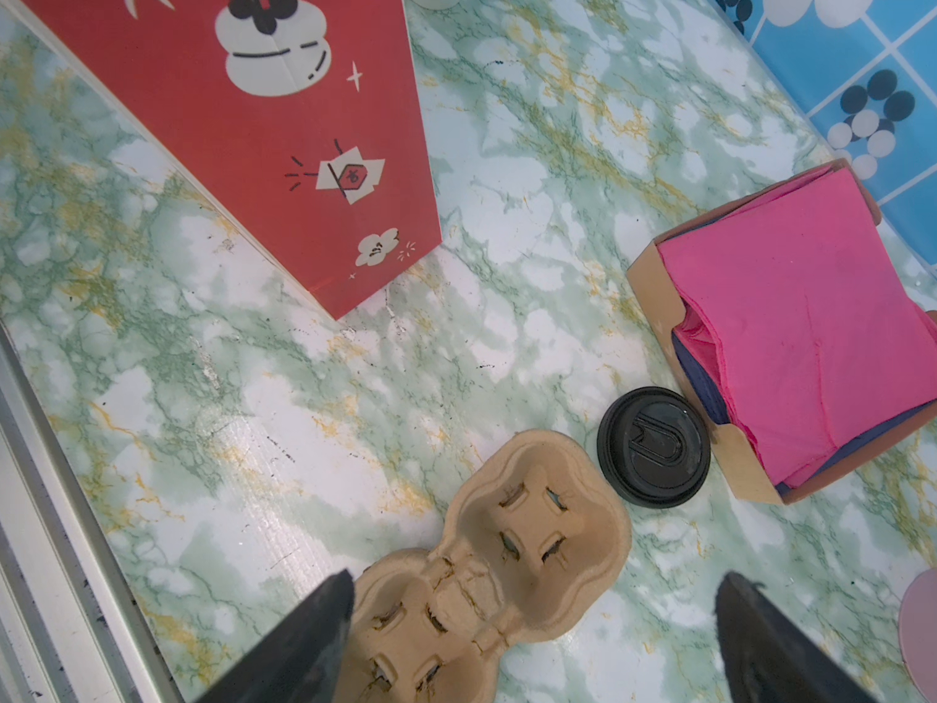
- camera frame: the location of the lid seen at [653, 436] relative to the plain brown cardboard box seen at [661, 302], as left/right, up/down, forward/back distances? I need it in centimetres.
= left: 1.0, then down: 10.1, then back: 1.1
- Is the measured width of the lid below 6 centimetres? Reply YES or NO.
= NO
